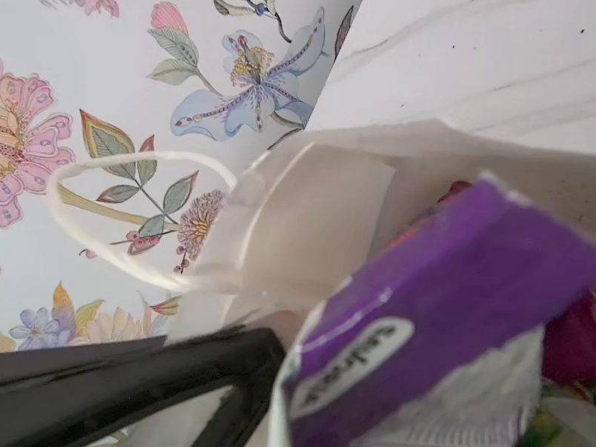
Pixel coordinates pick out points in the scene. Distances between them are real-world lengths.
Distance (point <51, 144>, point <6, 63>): 7.9 cm.
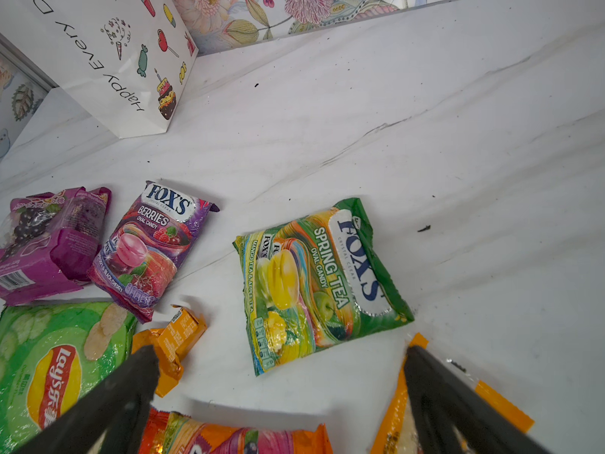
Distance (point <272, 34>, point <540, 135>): 45.8 cm.
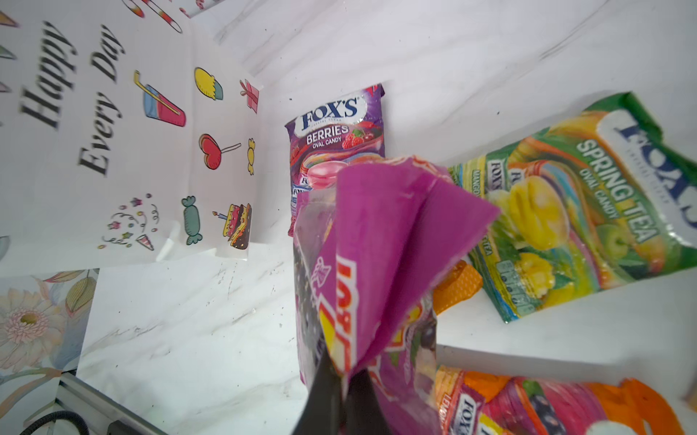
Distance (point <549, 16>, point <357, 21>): 21.5 cm.
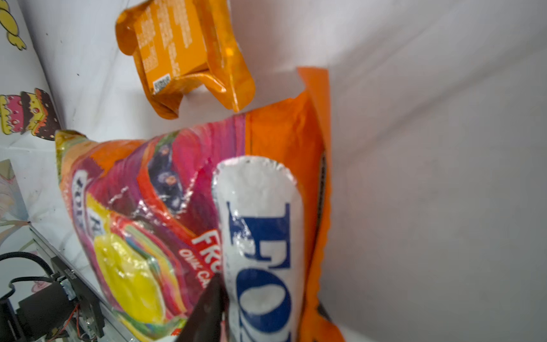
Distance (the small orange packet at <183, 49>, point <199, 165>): 4.5 cm.
